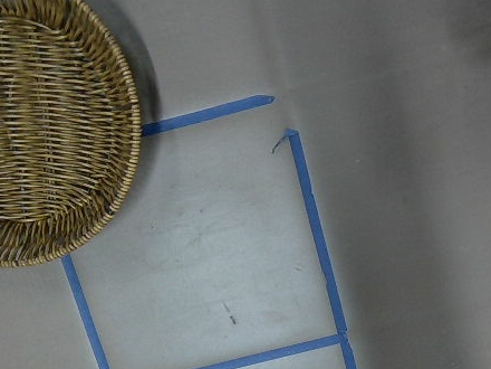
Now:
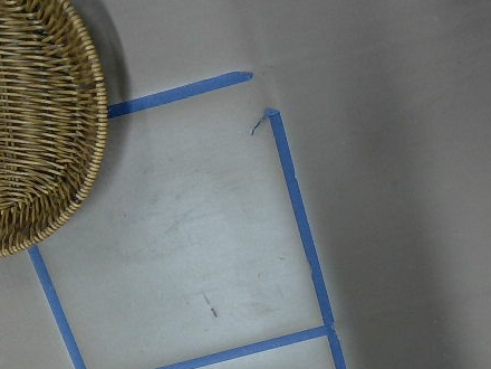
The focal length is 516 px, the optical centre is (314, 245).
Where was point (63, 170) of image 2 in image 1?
[97, 184]
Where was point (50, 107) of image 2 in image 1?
[87, 127]
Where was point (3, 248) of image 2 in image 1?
[41, 256]
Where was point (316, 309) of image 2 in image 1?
[329, 318]
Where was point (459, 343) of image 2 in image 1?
[467, 353]
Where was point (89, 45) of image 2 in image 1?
[127, 70]
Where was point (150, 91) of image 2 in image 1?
[179, 112]
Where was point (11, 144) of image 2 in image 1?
[50, 160]
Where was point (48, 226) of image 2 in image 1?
[83, 235]
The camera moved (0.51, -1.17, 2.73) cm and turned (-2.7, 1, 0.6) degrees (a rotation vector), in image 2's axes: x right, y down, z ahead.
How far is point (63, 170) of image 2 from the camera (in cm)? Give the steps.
In image 1: (97, 184)
Lens distortion: small
Corrected for the turn = (97, 184) rotated by (2.7, -1, -0.6) degrees = (84, 161)
Parallax in x = 84 - 63 = 21 px
Pixels from centre = 84 - 314 = -230 px
Depth = (focal length · move right - pixels from centre · move ahead) / parallax = (516 · 0.51 - (-230) · 2.73) / 21 = (263.16 - (-627.9)) / 21 = 891.06 / 21 = 42.4 cm
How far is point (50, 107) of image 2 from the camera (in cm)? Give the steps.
In image 1: (87, 127)
Lens distortion: small
Corrected for the turn = (87, 127) rotated by (2.7, -1, -0.6) degrees = (72, 103)
Parallax in x = 72 - 50 = 22 px
Pixels from centre = 72 - 314 = -242 px
Depth = (focal length · move right - pixels from centre · move ahead) / parallax = (516 · 0.51 - (-242) · 2.73) / 22 = (263.16 - (-660.66)) / 22 = 923.82 / 22 = 42.0 cm
